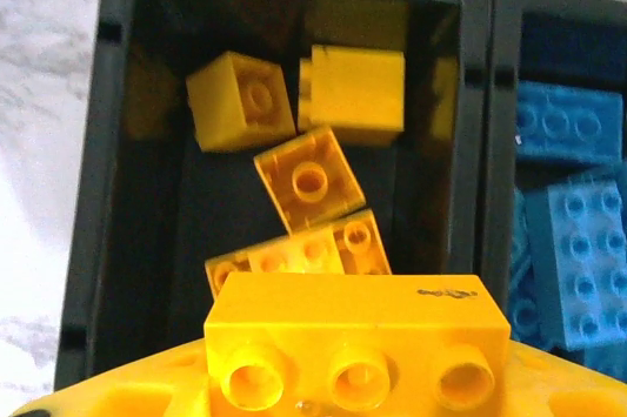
What's the actual width across the yellow lego at <238, 93>? 4.0 cm
How much is the width of the yellow brick at <306, 173>? 3.2 cm
How far into the scene is the yellow brick at <306, 173>, counting from the camera? 17.5 cm
